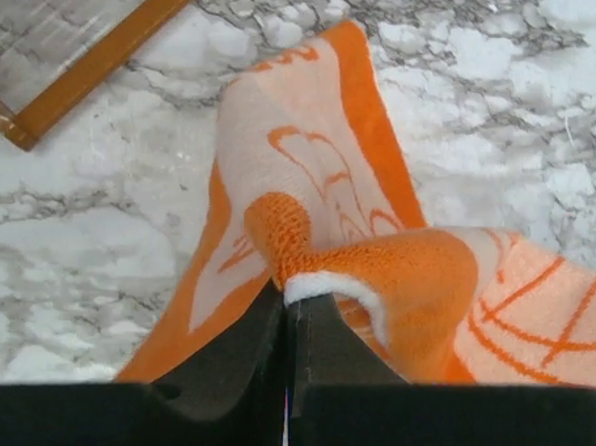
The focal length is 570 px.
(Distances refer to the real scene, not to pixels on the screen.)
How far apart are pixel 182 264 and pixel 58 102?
141 millimetres

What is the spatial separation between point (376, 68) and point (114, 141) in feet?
0.674

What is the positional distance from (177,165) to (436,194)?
7.98 inches

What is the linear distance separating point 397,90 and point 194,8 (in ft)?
0.545

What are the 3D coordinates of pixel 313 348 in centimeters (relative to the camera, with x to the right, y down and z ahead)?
(0.3, 2.0, 9.2)

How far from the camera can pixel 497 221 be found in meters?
0.459

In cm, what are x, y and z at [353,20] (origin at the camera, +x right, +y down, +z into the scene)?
(4.3, -15.8, 43.6)

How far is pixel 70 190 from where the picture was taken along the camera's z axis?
0.411 meters

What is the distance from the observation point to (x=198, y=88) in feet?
1.383

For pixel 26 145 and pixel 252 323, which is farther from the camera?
pixel 26 145

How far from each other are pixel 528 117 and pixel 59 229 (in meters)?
0.376

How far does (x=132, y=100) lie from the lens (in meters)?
0.415

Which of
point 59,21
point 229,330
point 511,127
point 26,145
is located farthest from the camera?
point 511,127

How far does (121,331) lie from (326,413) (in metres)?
0.412

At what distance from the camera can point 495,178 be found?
457mm

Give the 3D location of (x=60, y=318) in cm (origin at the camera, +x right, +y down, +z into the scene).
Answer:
(-16.9, 6.8, 41.2)

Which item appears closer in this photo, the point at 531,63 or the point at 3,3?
the point at 3,3

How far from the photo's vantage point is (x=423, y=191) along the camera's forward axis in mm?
449

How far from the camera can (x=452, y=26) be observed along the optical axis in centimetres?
44.9

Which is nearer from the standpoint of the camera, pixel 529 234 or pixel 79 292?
pixel 79 292

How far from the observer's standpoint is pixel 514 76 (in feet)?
1.501

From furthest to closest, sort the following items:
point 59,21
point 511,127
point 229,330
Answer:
point 511,127, point 59,21, point 229,330

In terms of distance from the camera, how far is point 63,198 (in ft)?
1.347
